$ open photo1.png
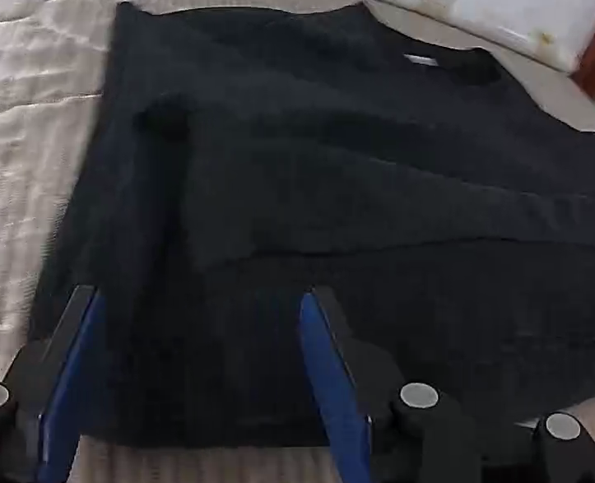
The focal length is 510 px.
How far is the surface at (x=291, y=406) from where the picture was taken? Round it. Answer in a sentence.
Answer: The estimated depth of the surface at (x=291, y=406) from the camera is 19 cm.
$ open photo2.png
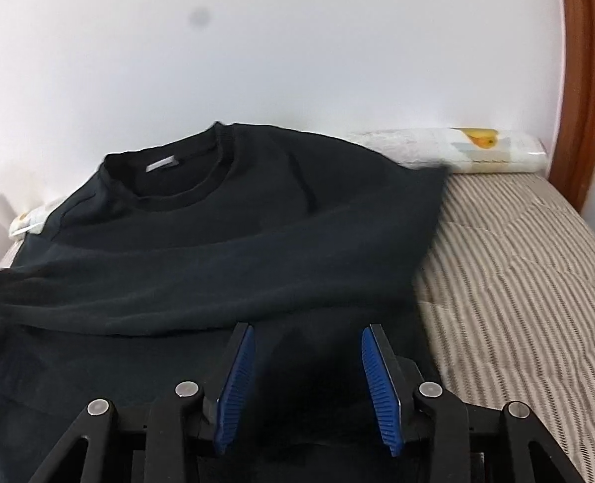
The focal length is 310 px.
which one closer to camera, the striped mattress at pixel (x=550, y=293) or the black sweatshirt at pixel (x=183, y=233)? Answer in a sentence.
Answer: Of the striped mattress at pixel (x=550, y=293) and the black sweatshirt at pixel (x=183, y=233), the camera is closer to the striped mattress.
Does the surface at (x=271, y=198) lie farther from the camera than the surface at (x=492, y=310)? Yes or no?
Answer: yes
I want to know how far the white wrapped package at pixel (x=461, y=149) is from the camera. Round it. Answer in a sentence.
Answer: From the lens, the white wrapped package at pixel (x=461, y=149) is about 32 cm away.
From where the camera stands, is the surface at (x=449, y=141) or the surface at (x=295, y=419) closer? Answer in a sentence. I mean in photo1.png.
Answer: The surface at (x=449, y=141) and the surface at (x=295, y=419) differ in depth, and the closer of them is the surface at (x=295, y=419).
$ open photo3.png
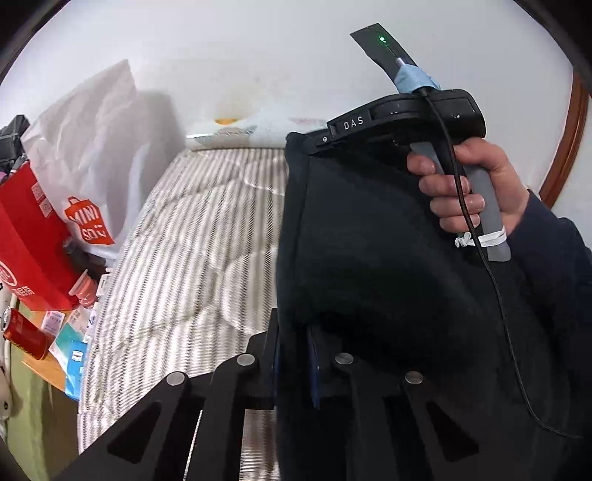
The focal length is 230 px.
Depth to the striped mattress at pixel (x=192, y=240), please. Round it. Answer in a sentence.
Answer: In camera coordinates, the striped mattress at pixel (x=192, y=240) has a depth of 17 cm.
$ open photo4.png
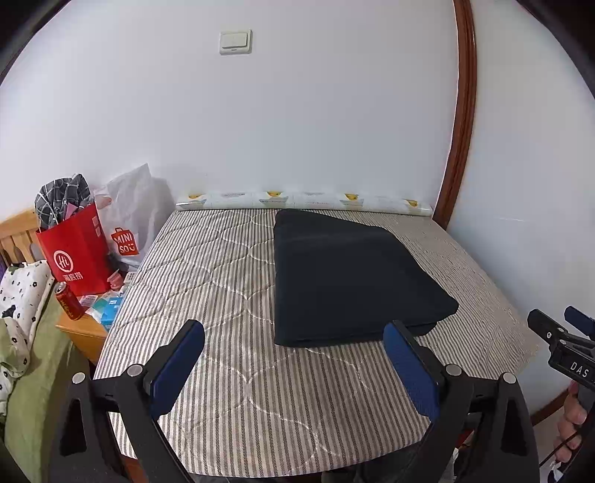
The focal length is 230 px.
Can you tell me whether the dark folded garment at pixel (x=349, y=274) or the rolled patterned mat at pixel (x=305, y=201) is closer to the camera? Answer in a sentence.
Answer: Weighing the dark folded garment at pixel (x=349, y=274) against the rolled patterned mat at pixel (x=305, y=201) for camera distance, the nearer is the dark folded garment.
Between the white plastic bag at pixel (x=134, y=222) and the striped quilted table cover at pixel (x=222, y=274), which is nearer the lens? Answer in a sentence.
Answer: Between the striped quilted table cover at pixel (x=222, y=274) and the white plastic bag at pixel (x=134, y=222), the one closer to the camera is the striped quilted table cover.
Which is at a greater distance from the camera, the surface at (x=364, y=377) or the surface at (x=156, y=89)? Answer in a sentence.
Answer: For the surface at (x=364, y=377) versus the surface at (x=156, y=89), the deeper object is the surface at (x=156, y=89).
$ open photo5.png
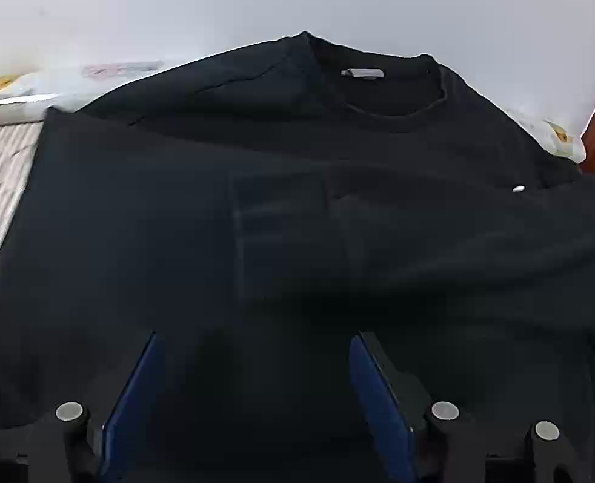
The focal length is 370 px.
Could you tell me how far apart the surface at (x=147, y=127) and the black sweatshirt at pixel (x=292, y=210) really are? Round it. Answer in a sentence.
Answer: Between the surface at (x=147, y=127) and the black sweatshirt at pixel (x=292, y=210), the distance is 13 cm.
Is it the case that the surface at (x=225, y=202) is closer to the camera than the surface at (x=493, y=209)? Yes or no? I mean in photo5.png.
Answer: yes
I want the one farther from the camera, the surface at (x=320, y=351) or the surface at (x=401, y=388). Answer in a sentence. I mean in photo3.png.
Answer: Of the surface at (x=320, y=351) and the surface at (x=401, y=388), the camera is farther from the surface at (x=320, y=351).
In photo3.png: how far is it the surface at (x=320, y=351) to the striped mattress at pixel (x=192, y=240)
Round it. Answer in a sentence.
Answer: The 3D distance between the surface at (x=320, y=351) and the striped mattress at pixel (x=192, y=240) comes to 14 cm.
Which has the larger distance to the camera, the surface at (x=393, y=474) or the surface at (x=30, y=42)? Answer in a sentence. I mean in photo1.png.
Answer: When the surface at (x=393, y=474) and the surface at (x=30, y=42) are compared by camera distance, the farther is the surface at (x=30, y=42).
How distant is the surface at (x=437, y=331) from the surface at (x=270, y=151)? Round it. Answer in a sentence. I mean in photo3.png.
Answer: Going straight from the surface at (x=270, y=151) to the surface at (x=437, y=331) covers 28 cm.
